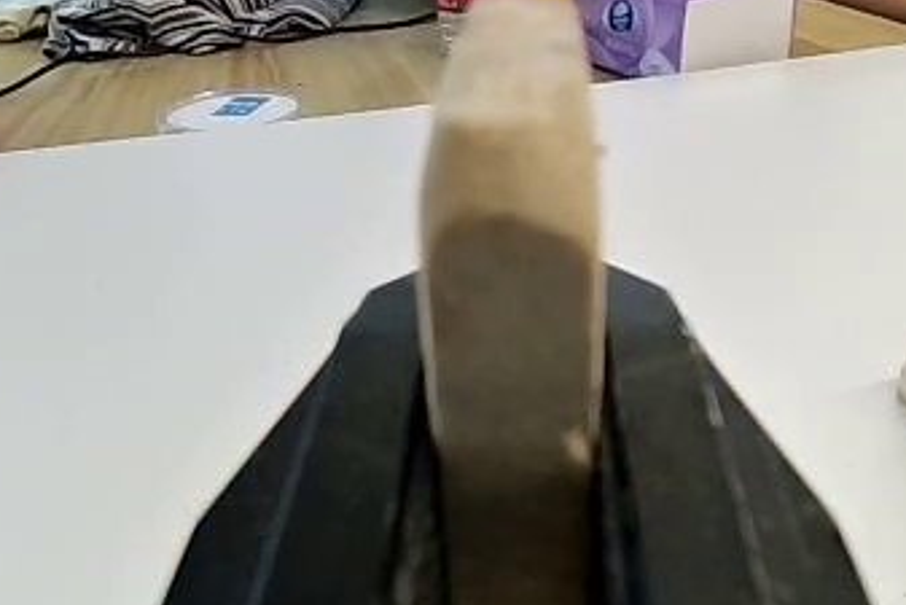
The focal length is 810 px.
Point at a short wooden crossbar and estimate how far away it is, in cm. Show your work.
Pixel: (512, 205)
Edges: (426, 389), (600, 389)
Size in pixels = 600 - 426 = 174 px
True size ≈ 1.3 cm
Distance = focal length × true size / size in pixels = 810 × 1.3 / 174 = 6.1 cm
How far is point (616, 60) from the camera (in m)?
0.481
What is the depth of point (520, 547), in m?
0.067
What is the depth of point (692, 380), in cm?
6.8
